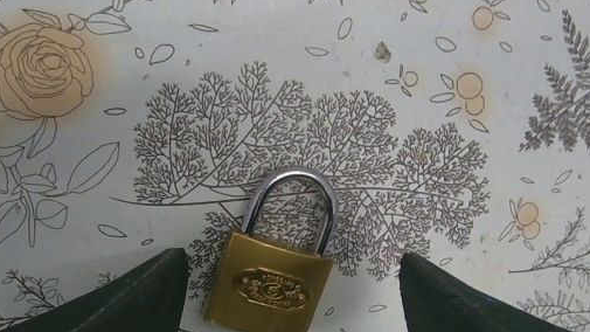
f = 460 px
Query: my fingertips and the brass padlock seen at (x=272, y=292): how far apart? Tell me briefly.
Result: About 1.4 cm.
